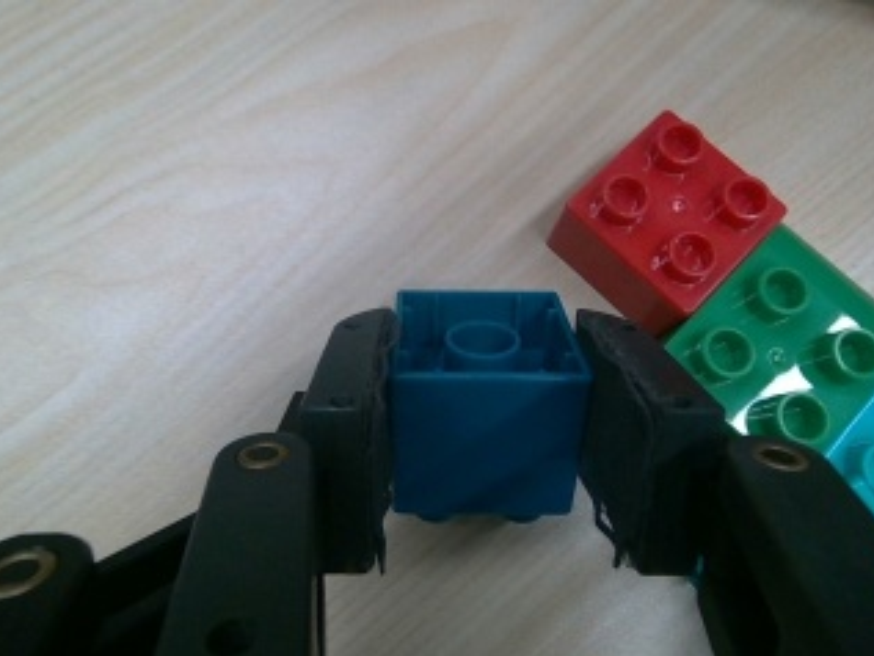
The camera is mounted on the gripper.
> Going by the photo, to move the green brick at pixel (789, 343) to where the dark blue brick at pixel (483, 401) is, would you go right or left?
left
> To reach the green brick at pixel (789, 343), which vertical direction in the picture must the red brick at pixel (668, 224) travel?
down
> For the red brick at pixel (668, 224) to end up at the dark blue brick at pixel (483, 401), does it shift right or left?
left
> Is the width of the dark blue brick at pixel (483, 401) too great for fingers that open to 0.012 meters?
yes
